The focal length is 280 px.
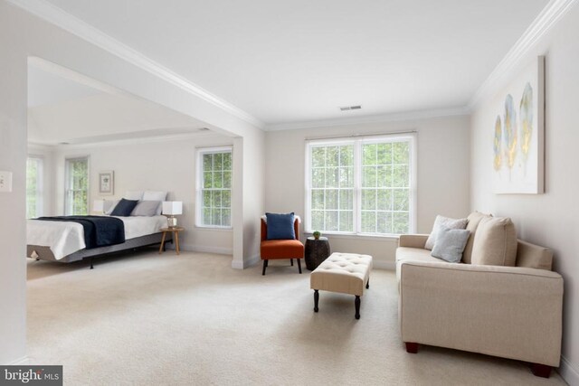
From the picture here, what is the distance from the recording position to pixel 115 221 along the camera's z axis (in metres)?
4.96

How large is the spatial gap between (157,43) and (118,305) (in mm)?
2689

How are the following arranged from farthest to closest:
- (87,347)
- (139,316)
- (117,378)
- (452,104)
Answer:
(452,104) → (139,316) → (87,347) → (117,378)

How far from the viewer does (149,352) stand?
2.12 metres

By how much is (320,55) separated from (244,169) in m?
2.42

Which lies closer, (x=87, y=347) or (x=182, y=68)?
(x=87, y=347)

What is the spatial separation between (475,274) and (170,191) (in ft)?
19.1

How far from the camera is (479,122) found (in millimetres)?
3758

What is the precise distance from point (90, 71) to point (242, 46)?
127cm

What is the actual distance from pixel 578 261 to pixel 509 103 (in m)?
1.69

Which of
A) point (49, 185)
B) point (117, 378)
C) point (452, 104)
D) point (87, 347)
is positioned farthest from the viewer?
point (49, 185)

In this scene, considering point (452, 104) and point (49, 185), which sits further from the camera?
point (49, 185)

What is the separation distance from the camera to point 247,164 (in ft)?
15.6

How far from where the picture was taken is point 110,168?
22.3 feet

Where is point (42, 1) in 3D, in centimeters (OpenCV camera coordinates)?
(-170, -132, 192)

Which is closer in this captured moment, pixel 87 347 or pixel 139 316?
pixel 87 347

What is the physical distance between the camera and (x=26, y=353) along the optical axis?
78.0 inches

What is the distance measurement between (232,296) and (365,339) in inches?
64.6

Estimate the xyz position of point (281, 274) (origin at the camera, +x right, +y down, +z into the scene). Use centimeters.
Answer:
(-12, 123, 423)

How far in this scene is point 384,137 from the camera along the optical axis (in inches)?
184

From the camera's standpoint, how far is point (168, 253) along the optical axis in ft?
18.8

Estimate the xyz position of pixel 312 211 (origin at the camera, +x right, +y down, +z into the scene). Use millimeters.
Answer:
(428, 353, 5180)

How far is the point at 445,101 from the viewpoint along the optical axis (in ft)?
13.1
